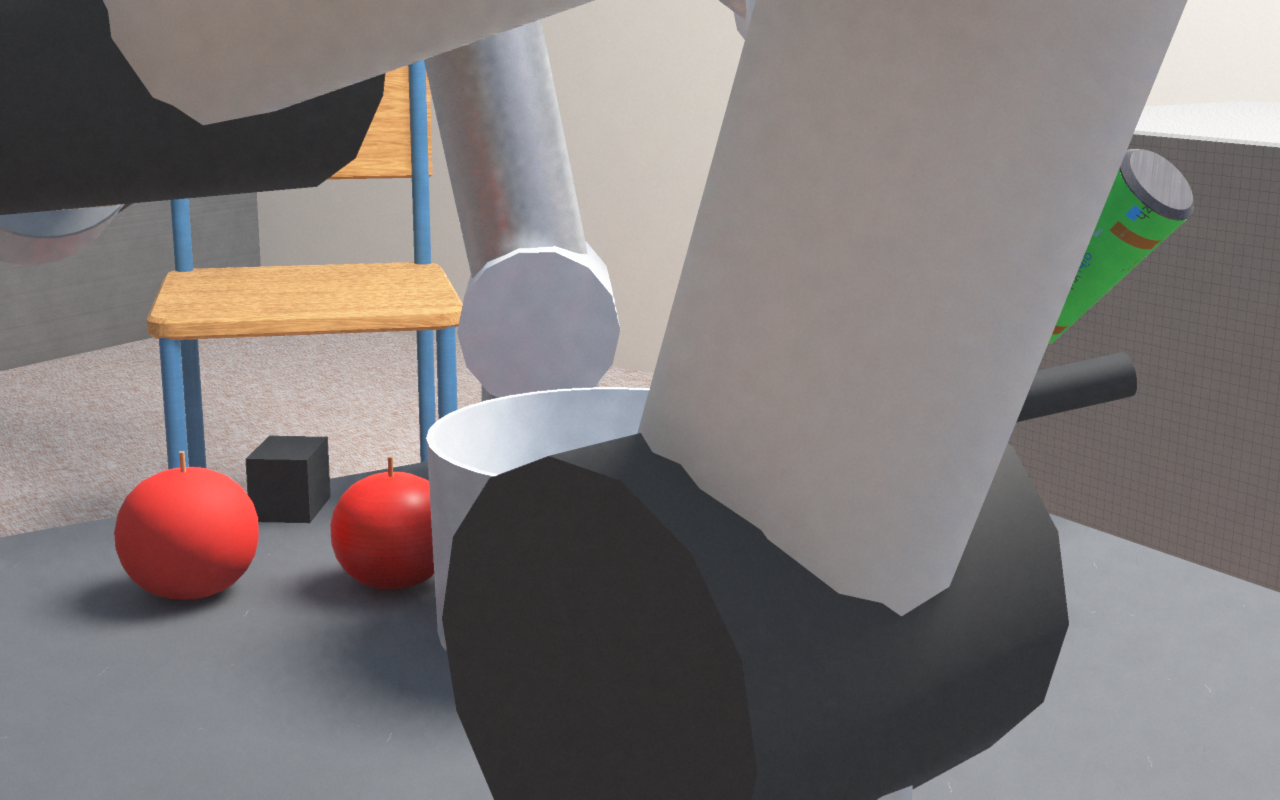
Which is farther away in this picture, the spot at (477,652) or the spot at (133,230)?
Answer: the spot at (133,230)
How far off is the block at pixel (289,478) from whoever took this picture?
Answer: about 34.7 inches
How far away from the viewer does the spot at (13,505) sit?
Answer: about 110.6 inches
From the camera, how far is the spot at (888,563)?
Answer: about 12.5 inches
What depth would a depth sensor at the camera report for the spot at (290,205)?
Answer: about 171.6 inches
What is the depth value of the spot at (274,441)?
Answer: about 36.0 inches
